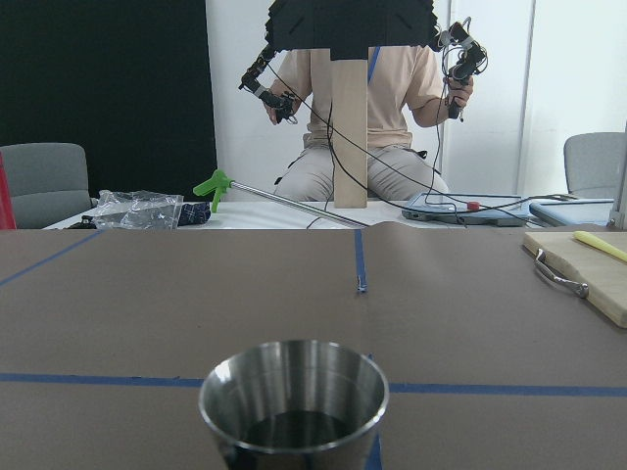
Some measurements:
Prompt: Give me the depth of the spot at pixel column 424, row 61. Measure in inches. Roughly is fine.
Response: Approx. 65in.

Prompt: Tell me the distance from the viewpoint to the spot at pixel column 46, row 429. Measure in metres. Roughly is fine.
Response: Approx. 0.28m.

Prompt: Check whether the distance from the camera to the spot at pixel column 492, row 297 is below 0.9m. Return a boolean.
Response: True

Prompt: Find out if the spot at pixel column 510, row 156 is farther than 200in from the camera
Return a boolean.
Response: False

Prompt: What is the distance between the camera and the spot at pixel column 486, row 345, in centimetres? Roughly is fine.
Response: Approx. 36cm.

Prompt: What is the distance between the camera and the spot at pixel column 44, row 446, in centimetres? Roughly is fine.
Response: Approx. 26cm.

